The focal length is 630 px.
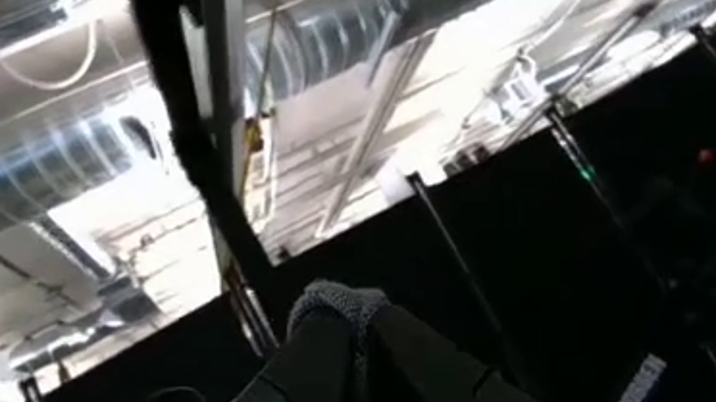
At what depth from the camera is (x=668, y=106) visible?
6.835 feet

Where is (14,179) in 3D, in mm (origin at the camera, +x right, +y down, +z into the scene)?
(-1506, -93, 2607)

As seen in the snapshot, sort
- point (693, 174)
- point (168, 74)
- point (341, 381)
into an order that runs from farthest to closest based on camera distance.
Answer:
point (693, 174) > point (168, 74) > point (341, 381)

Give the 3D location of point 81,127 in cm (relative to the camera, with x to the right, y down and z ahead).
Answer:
(-121.4, -32.1, 264.6)

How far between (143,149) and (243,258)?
2.280m

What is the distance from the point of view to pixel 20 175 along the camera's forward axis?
2611 millimetres

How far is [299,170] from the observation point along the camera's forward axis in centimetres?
453.1

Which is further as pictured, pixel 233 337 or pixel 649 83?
pixel 649 83

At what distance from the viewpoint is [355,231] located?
174.5 centimetres

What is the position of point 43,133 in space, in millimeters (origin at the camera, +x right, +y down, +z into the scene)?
(-1369, -293, 2602)

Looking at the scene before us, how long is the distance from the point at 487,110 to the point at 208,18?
476.5 cm

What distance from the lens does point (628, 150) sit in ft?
6.538

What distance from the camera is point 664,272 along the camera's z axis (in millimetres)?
1837

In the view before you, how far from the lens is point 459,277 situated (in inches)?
68.17

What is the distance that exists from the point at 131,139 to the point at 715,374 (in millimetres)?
2379

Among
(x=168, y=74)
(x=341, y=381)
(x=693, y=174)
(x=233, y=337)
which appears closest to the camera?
(x=341, y=381)

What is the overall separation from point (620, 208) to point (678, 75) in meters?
0.570

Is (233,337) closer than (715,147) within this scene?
Yes

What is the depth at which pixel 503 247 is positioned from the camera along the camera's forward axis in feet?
5.881

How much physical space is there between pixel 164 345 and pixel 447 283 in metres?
0.767

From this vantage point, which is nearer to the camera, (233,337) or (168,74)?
(168,74)

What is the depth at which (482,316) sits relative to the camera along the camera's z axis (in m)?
1.699

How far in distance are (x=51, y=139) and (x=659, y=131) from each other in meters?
2.350
